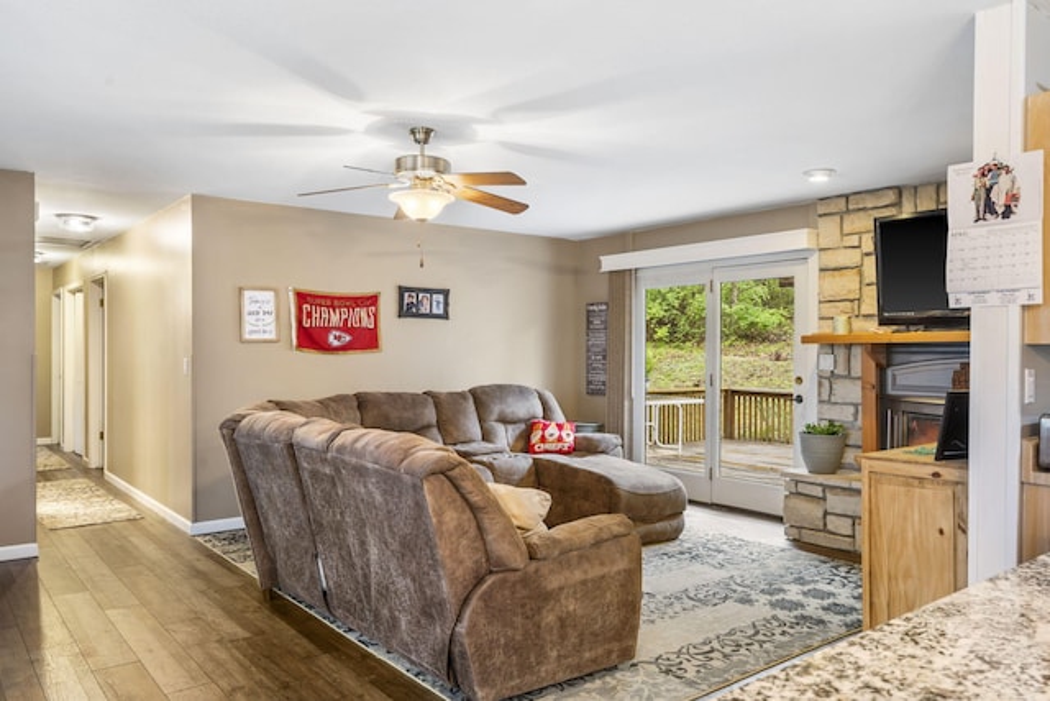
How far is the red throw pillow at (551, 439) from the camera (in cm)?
605.1
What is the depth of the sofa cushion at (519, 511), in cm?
284.2
